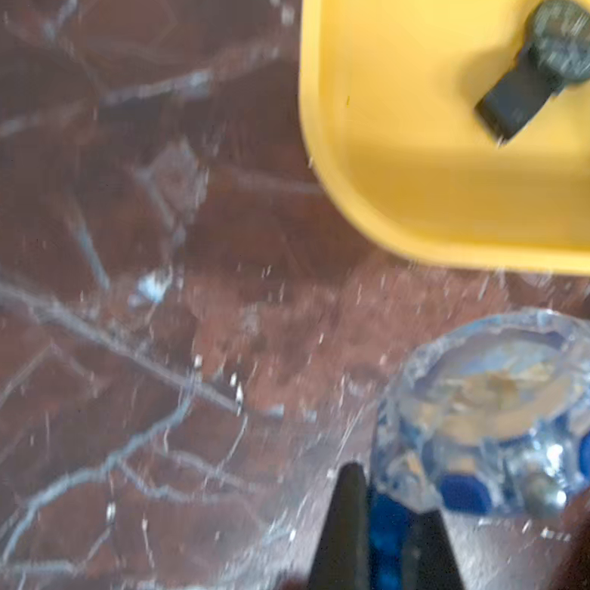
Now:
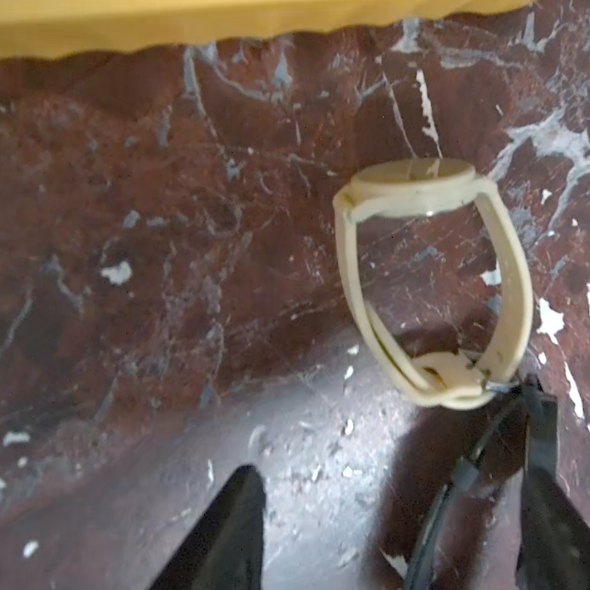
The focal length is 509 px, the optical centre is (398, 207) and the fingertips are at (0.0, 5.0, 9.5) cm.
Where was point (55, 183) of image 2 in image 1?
[425, 309]
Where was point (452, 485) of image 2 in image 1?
out of view
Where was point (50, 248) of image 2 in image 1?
[416, 344]
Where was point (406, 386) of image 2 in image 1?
out of view
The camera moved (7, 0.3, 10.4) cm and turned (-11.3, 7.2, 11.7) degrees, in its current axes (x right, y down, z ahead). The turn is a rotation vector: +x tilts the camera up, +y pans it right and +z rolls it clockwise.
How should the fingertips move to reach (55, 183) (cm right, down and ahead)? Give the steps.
In image 1: (425, 309)
Lens distortion: small
Without the rotation = (425, 309) rotated by (11.3, -7.2, -11.7) degrees = (371, 207)
Parallax in x = 371 - 55 = 316 px
Pixels from centre = 371 - 398 = -27 px
Depth = (focal length * move right - pixels from centre * move ahead) / parallax = (509 * 7 - (-27) * 10.4) / 316 = (3563 - (-280.8)) / 316 = 3843.8 / 316 = 12.2 cm
Right of the camera = (x - centre x) * depth / focal length = (55 - 398) * 12.2 / 509 = -8.2 cm
Down from the camera = (y - centre y) * depth / focal length = (183 - 207) * 12.2 / 509 = -0.6 cm
From the fingertips = (right, down, depth) - fingertips = (-8.2, -0.6, 12.2) - (0.0, 5.0, 9.5) = (-8.2, -5.6, 2.7) cm
Between the fingers? no
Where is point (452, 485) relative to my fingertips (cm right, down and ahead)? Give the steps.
In image 1: out of view, so can't triangulate
Depth ~ 13.8 cm
Right of the camera ~ 1.5 cm
Down from the camera ~ 7.1 cm
From the fingertips = (right, down, depth) - fingertips = (1.5, 7.1, 13.8) - (0.0, 5.0, 9.5) = (1.5, 2.1, 4.3) cm
Between the fingers? no
